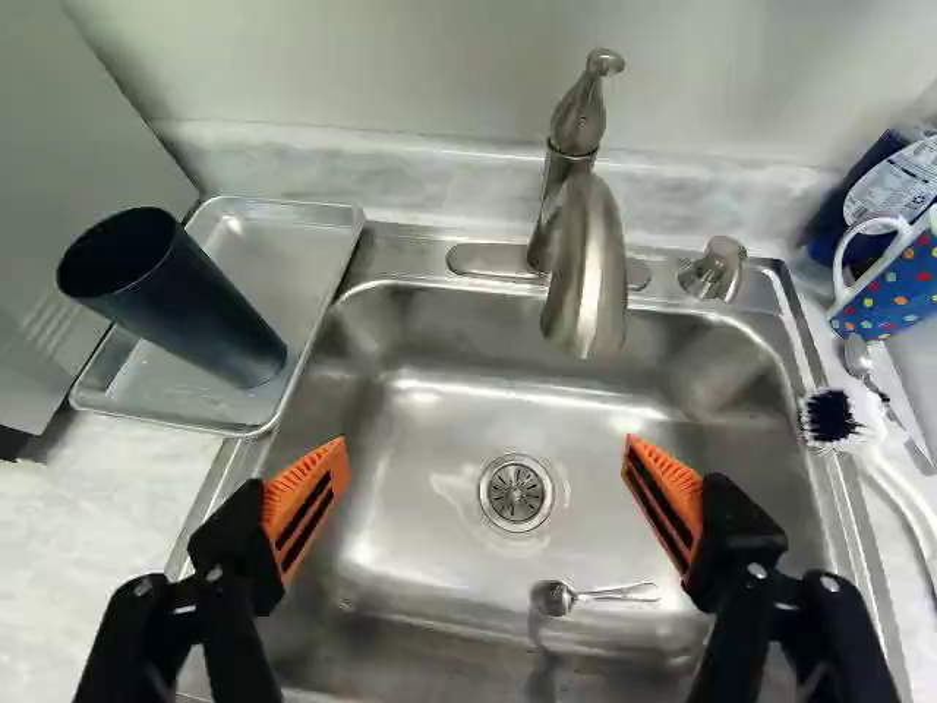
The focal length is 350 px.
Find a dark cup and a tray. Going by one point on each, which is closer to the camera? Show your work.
Dark cup: at (179, 300), depth ~ 25.9 cm
Tray: at (278, 252), depth ~ 47.3 cm
Depths: 25.9 < 47.3
Closer: dark cup
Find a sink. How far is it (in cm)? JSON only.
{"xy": [417, 432], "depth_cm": 57.0}
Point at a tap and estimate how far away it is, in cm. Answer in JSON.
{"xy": [587, 273], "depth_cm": 19.7}
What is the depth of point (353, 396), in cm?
49.8
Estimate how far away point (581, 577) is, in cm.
48.1
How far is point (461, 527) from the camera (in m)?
0.513
